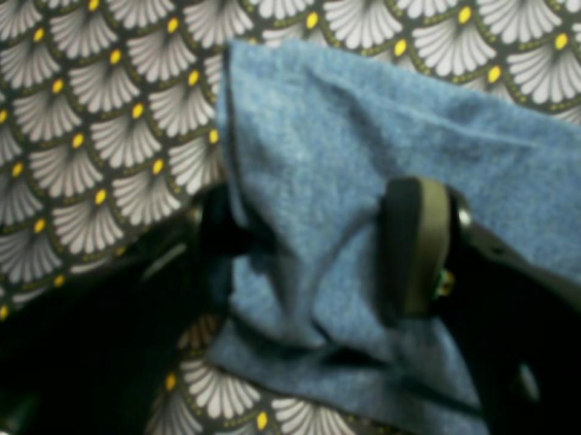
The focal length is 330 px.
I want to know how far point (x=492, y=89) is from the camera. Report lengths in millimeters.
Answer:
Approximately 125 millimeters.
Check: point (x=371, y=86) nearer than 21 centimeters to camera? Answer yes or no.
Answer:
Yes.
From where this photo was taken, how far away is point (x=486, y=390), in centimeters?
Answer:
Approximately 7.5 centimeters.
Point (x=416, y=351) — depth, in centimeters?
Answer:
Approximately 10.0 centimeters.
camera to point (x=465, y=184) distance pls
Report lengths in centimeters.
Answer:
Approximately 10.7 centimeters.
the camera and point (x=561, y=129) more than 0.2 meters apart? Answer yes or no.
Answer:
No.
